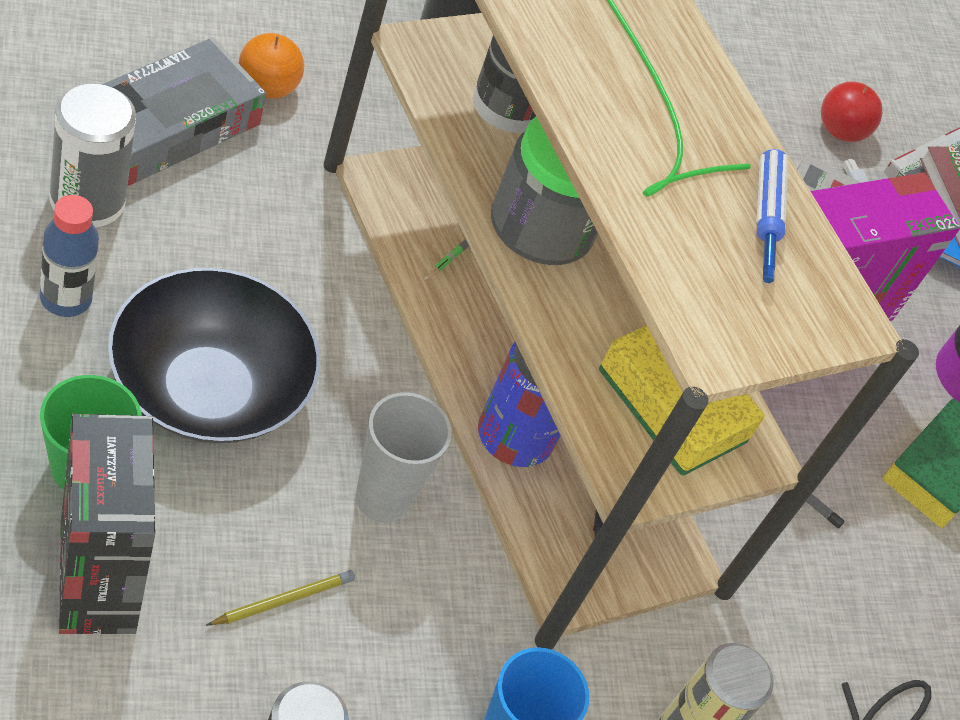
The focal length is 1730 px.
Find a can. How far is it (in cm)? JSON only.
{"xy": [93, 149], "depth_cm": 143.8}
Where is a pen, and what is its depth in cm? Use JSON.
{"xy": [284, 598], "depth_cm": 135.5}
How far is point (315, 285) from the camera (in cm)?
155.2
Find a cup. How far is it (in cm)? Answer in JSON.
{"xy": [405, 438], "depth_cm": 141.1}
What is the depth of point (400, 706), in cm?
133.6
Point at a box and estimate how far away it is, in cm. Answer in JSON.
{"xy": [106, 523], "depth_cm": 118.9}
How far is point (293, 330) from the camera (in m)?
1.473
